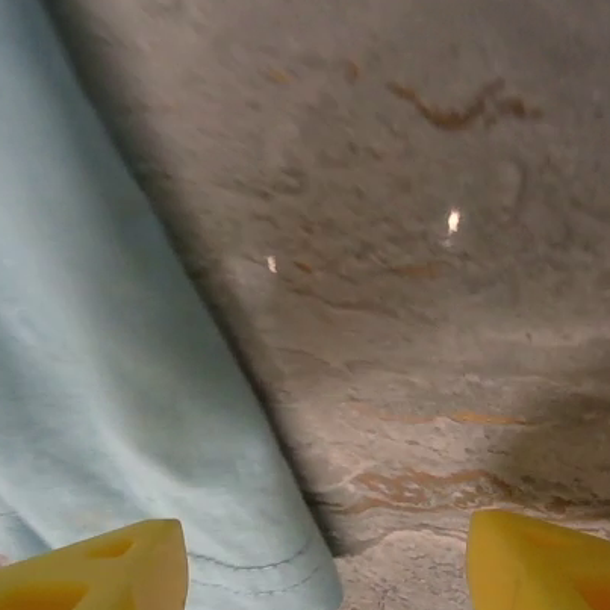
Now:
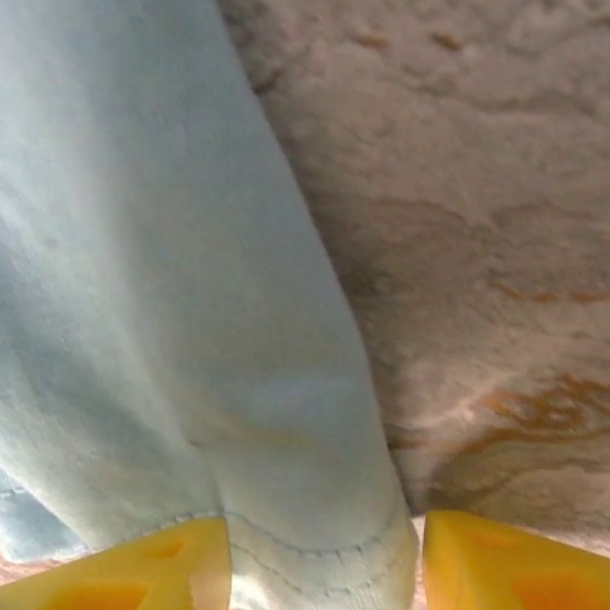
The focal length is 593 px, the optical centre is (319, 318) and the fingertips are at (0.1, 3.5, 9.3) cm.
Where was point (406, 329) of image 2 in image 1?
[301, 426]
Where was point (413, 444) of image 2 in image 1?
[316, 503]
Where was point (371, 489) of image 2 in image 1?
[286, 527]
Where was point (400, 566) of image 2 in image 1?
[314, 580]
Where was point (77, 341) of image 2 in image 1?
[69, 424]
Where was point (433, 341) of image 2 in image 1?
[320, 436]
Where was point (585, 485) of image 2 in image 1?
[437, 543]
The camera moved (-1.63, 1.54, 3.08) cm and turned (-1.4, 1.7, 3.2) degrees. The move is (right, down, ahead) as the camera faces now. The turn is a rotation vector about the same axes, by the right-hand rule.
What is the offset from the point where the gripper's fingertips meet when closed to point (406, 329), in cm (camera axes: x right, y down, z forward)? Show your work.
Match in image 1: (301, 426)
Lens distortion: small
Without the rotation = (301, 426) rotated by (1.4, -1.7, -3.2) degrees = (289, 413)
Shift in x = 289 - 406 = -117 px
Pixels from centre = 289 - 319 = -30 px
Depth = (focal length * move right - pixels from centre * move ahead) / shift = (593 * (-1.63) - (-30) * 3.08) / (-117) = (-966.59 - (-92.4)) / (-117) = -874.19 / (-117) = 7.5 cm
Right of the camera = (x - centre x) * depth / focal length = (406 - 319) * 7.5 / 593 = 1.1 cm
Down from the camera = (y - centre y) * depth / focal length = (329 - 318) * 7.5 / 593 = 0.1 cm
Offset = (right, down, depth) - fingertips = (1.1, 0.1, 7.5) - (0.1, 3.5, 9.3) = (1.0, -3.4, -1.8) cm
Would the fingertips close on that exact spot? no
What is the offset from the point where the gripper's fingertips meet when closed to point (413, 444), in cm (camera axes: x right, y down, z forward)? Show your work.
Match in image 1: (316, 503)
Lens distortion: small
Without the rotation = (316, 503) rotated by (1.4, -1.7, -3.2) degrees = (308, 488)
Shift in x = 308 - 413 = -105 px
Pixels from centre = 308 - 319 = -11 px
Depth = (focal length * move right - pixels from centre * move ahead) / shift = (593 * (-1.63) - (-11) * 3.08) / (-105) = (-966.59 - (-33.88)) / (-105) = -932.71 / (-105) = 8.9 cm
Right of the camera = (x - centre x) * depth / focal length = (413 - 319) * 8.9 / 593 = 1.4 cm
Down from the camera = (y - centre y) * depth / focal length = (444 - 318) * 8.9 / 593 = 1.9 cm
Offset = (right, down, depth) - fingertips = (1.4, 1.9, 8.9) - (0.1, 3.5, 9.3) = (1.3, -1.6, -0.4) cm
Would the fingertips close on that exact spot? maybe
